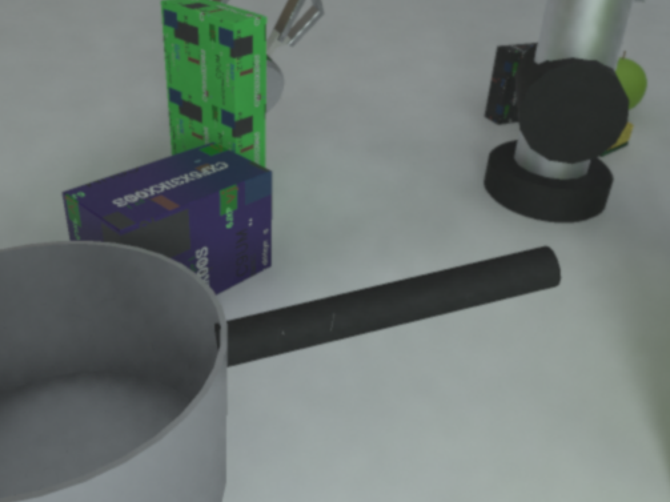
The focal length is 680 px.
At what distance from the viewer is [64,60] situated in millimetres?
911

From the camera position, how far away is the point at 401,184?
2.188 feet

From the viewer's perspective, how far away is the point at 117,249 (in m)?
0.376

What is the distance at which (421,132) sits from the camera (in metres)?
0.781

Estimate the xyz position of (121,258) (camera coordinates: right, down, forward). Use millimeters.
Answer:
(-117, 4, 379)

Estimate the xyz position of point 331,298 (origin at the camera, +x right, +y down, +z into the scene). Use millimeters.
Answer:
(-2, 23, 332)

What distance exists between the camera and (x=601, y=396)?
43.4 centimetres

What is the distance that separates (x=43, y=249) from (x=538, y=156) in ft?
1.414

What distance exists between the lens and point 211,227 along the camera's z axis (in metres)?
0.465

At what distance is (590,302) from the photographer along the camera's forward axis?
1.701 feet

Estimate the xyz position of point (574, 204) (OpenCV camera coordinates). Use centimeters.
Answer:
(21.7, -4.2, 60.6)

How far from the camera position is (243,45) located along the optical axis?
527 mm

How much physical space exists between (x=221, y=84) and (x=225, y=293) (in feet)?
0.563

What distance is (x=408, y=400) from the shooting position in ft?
1.385
